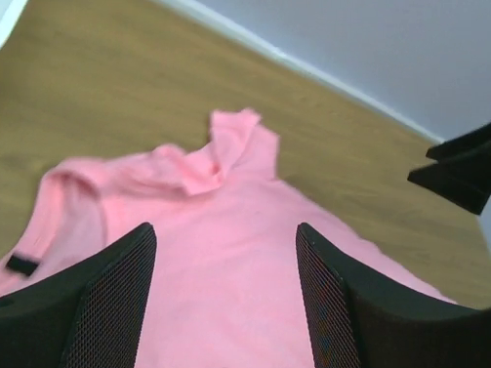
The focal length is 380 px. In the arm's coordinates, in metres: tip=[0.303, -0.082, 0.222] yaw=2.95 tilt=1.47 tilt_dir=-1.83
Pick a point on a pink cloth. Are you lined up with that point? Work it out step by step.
Pink cloth: pixel (225, 349)
Spot straight below the gripper: (83, 328)
Gap right in the image: about 0.134 m
Gap up in the image: about -0.005 m
Image right, in the arm's axes = (cos(yaw), sin(yaw)) = (cos(2.95), sin(2.95)) = (-0.982, 0.190)
Image up, in the arm's axes = (-sin(yaw), cos(yaw)) = (-0.190, -0.982)
Move = gap right * image right + gap up * image up = 0.134 * (-0.982, 0.190) + (-0.005) * (-0.190, -0.982) = (-0.131, 0.030) m
Goal = tip + move = (0.303, -0.082) + (-0.131, 0.030) = (0.172, -0.052) m
Distance to move = sqrt((-0.131)^2 + 0.030^2) = 0.134 m
Lined up (within 0.02 m)? 0.134 >= 0.02, so no
